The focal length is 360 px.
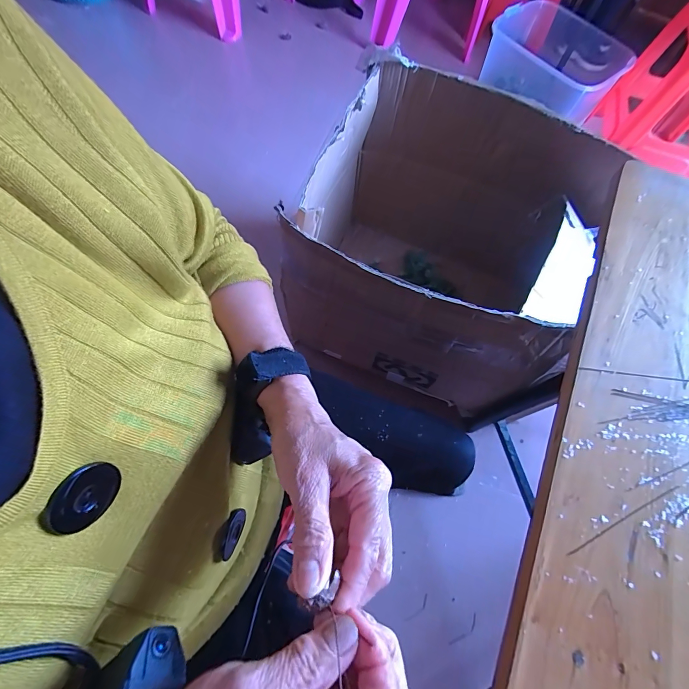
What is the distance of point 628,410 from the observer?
0.280 m

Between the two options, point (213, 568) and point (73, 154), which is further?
point (213, 568)

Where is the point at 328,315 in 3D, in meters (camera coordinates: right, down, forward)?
(-0.032, -0.060, 0.736)

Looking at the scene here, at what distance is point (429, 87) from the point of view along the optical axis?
2.521ft

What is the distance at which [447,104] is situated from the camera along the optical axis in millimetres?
793

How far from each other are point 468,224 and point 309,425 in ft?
3.336

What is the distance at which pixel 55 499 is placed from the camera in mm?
178

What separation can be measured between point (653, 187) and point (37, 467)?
54.5cm

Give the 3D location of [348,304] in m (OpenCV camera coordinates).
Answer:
(0.008, -0.074, 0.670)

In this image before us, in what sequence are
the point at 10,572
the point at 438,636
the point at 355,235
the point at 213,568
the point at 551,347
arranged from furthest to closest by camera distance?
the point at 355,235
the point at 438,636
the point at 551,347
the point at 213,568
the point at 10,572

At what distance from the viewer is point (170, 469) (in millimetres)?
229

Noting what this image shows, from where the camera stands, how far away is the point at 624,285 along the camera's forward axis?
1.061ft

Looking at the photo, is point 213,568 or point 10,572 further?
point 213,568

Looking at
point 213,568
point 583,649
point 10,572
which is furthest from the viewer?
point 213,568

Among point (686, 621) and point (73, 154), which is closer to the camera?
point (73, 154)

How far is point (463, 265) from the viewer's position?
1.185 meters

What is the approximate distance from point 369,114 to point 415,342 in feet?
1.813

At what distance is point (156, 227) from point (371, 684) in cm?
25.1

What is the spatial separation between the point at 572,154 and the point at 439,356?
1.757 feet

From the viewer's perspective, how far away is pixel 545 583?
0.233 m

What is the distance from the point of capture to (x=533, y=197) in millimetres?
914

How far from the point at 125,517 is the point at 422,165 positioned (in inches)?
38.88

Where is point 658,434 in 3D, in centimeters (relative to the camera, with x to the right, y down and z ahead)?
(23.8, 6.9, 27.4)
